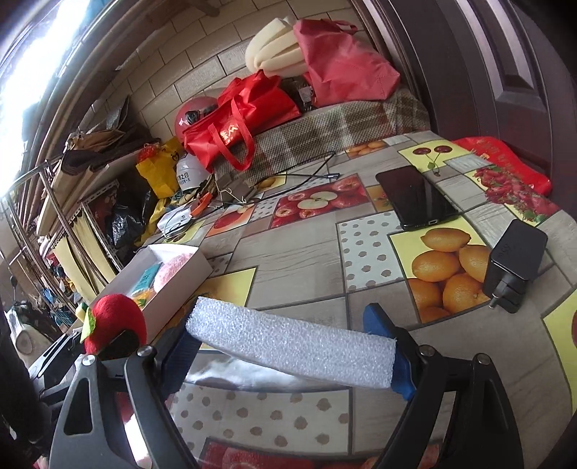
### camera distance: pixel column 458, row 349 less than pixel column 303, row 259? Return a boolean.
true

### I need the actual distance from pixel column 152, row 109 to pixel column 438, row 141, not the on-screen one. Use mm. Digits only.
1292

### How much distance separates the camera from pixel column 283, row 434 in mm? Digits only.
105

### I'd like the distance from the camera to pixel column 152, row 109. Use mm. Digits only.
889

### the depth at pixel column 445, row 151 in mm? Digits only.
311

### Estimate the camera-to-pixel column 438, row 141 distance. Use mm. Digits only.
353

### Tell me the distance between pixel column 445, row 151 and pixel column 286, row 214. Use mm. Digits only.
329

